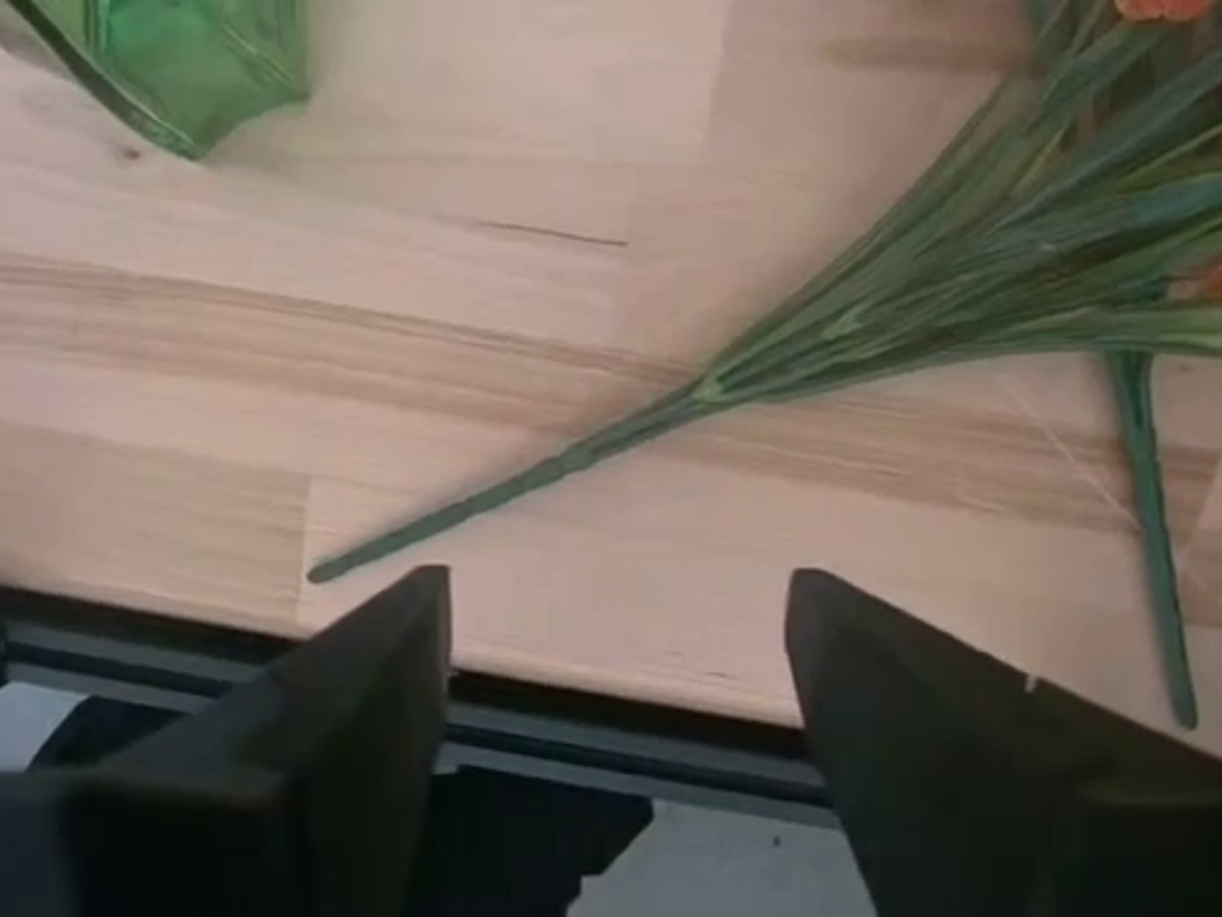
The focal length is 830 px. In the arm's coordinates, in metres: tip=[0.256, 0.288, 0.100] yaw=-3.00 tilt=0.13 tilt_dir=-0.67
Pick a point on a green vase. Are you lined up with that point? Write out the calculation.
Green vase: at (187, 64)
Going straight down, the gripper lands at: (622, 419)
Offset right in the image ≈ -0.101 m
Offset up in the image ≈ 0.083 m
Image right, in the arm's axes = (cos(yaw), sin(yaw)) = (cos(-3.00), sin(-3.00)) = (-0.990, -0.141)
Image up, in the arm's axes = (-sin(yaw), cos(yaw)) = (0.141, -0.990)
Move = offset right × image right + offset up × image up = -0.101 × (-0.990, -0.141) + 0.083 × (0.141, -0.990) = (0.112, -0.068) m
Target = tip + move = (0.256, 0.288) + (0.112, -0.068) = (0.368, 0.220) m
Distance to move = √(0.112² + (-0.068)²) = 0.131 m
Lined up (within 0.02 m)? 0.131 ≥ 0.02, so no
